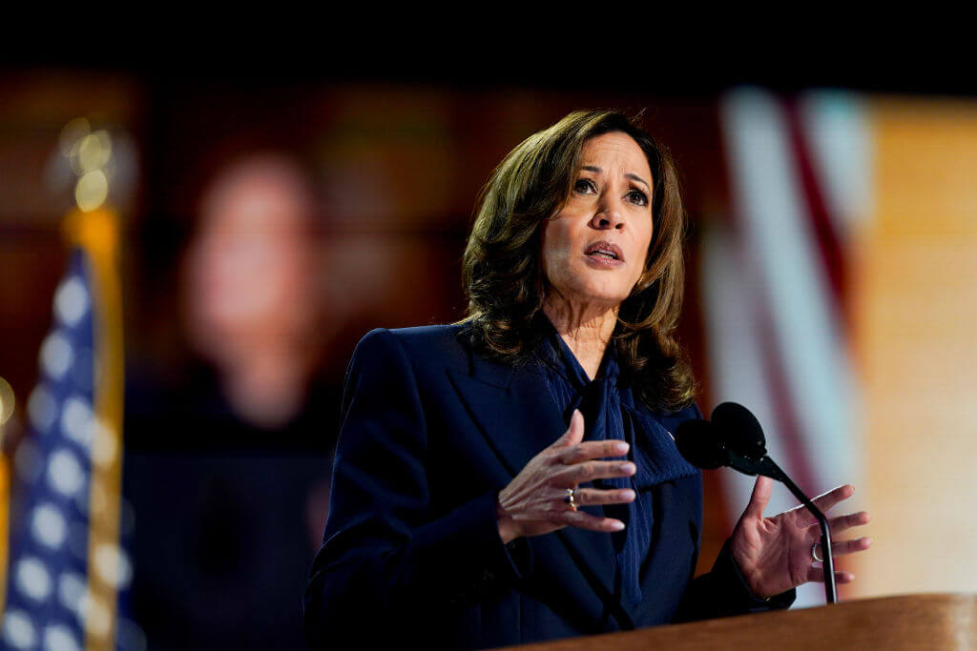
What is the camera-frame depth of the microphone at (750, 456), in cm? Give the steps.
Opposite edges: (676, 429), (837, 594)
Actual span across the view ≈ 18.5 cm
Span in pixels = √((837 - 676)² + (594 - 429)²) = 231 px
Focal length ≈ 5400 px
Depth = focal length × actual span / span in pixels = 5400 × 18.5 / 231 = 432.5 cm
